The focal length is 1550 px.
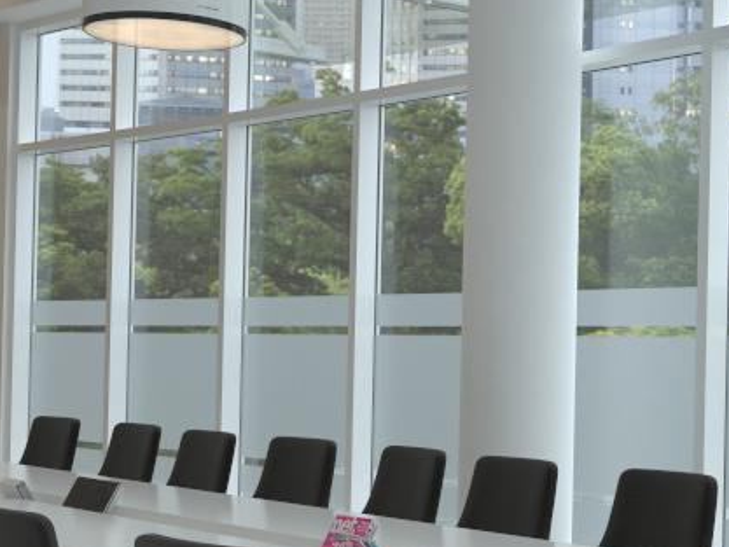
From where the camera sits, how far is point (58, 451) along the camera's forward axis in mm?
9299

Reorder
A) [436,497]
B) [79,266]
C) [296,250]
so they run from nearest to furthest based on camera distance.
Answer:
[436,497] → [296,250] → [79,266]

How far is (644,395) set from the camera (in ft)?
28.9

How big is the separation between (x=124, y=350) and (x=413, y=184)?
3756 mm

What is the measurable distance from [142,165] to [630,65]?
542cm

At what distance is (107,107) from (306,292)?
322 centimetres

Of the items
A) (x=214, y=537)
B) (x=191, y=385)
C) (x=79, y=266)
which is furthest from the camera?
(x=79, y=266)

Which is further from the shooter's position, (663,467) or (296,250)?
(296,250)

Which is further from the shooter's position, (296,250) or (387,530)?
(296,250)

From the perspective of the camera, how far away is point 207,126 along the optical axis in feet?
40.5

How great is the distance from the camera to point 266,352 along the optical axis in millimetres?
11854

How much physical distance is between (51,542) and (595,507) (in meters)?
5.66

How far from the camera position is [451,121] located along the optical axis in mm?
10341

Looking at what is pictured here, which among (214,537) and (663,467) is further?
(663,467)

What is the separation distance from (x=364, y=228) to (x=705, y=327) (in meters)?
3.23

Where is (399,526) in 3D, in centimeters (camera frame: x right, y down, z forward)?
(13, 94, 577)

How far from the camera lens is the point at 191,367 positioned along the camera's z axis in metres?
12.6

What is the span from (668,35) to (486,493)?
11.8 feet

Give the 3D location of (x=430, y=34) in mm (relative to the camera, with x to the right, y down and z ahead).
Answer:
(455, -1611, 10556)

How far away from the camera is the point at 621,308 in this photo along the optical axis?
29.5ft

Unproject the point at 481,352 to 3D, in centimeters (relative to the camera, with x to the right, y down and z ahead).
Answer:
(65, 44, 861)

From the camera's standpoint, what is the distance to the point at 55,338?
1416 centimetres

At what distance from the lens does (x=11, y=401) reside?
14.3 m
